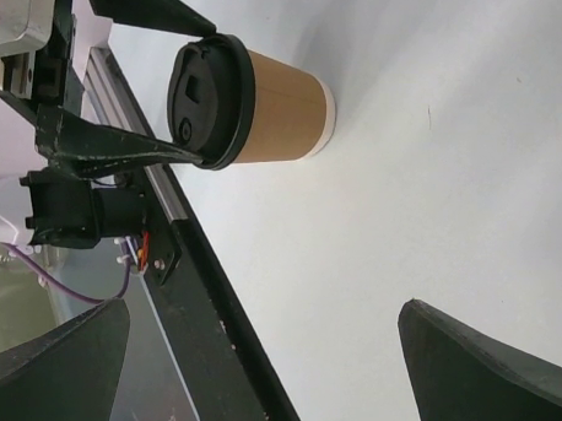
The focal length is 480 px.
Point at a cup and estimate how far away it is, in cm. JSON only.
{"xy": [284, 108], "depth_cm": 30.3}
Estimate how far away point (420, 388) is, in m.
0.131
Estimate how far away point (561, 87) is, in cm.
23.3
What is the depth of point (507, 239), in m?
0.261
